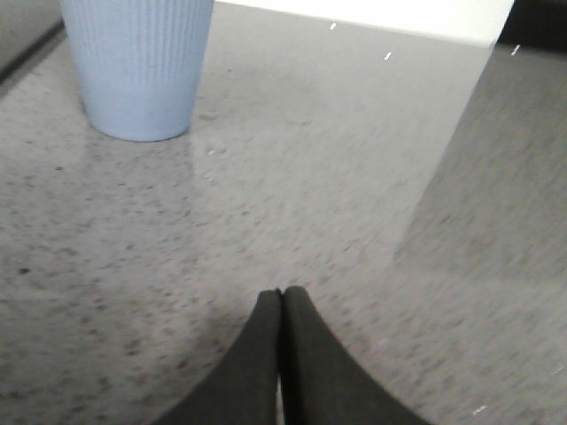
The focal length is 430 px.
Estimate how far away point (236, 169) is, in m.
0.231
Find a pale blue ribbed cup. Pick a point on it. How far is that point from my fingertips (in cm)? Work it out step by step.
Where the fingertips would meet: pixel (289, 320), depth ~ 11.7 cm
Pale blue ribbed cup: pixel (138, 49), depth ~ 19.9 cm
Forward = object depth - fingertip depth = 19.9 - 11.7 = 8.2 cm
Right of the fingertips ~ -6.8 cm
Down from the fingertips ~ -10.2 cm
Distance = sqrt(forward**2 + right**2 + down**2) = sqrt(8.2**2 + (-6.8)**2 + (-10.2)**2) = 14.7 cm
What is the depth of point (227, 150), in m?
0.245
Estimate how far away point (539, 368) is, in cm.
16.3
